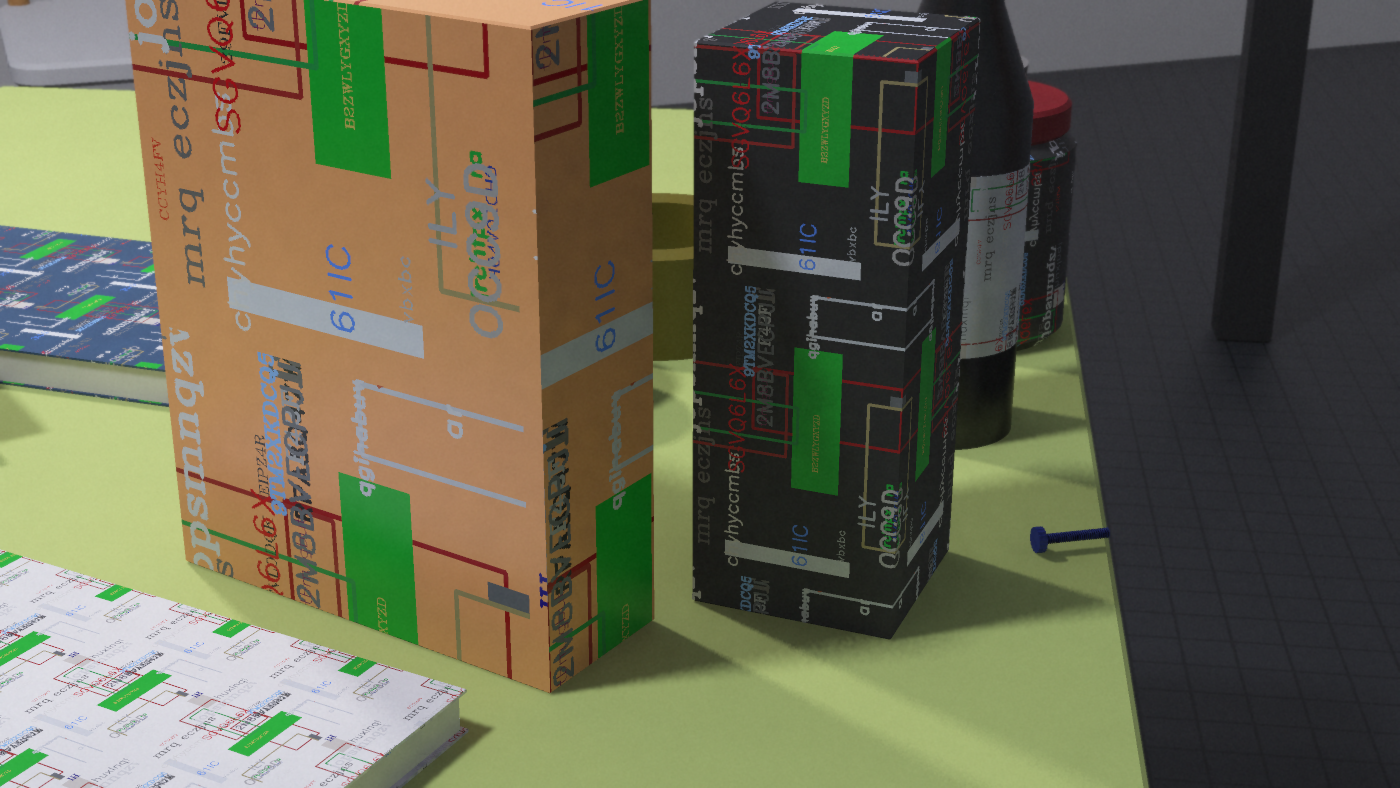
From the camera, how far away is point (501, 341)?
56.6cm

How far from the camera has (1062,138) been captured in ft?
2.833

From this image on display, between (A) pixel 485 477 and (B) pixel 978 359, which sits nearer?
(A) pixel 485 477

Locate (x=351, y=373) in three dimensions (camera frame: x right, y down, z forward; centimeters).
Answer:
(-11.0, -0.7, 60.7)

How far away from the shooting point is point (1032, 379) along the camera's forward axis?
0.854 meters

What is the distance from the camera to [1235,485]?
2.250 meters

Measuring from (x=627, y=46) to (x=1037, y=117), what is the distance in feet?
1.077

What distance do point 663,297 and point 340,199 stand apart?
29.3 cm

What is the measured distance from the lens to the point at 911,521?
637 millimetres

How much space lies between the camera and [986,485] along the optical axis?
0.750m

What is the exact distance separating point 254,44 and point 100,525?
8.67 inches

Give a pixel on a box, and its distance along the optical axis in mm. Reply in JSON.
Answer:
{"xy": [828, 307], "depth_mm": 601}

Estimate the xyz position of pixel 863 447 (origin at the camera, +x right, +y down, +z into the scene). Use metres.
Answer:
(0.052, 0.017, 0.614)

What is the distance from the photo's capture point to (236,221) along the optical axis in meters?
0.614

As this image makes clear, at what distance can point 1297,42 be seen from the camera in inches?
99.58

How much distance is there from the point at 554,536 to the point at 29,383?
1.182 ft

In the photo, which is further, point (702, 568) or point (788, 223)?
point (702, 568)

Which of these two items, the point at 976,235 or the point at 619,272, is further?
the point at 976,235
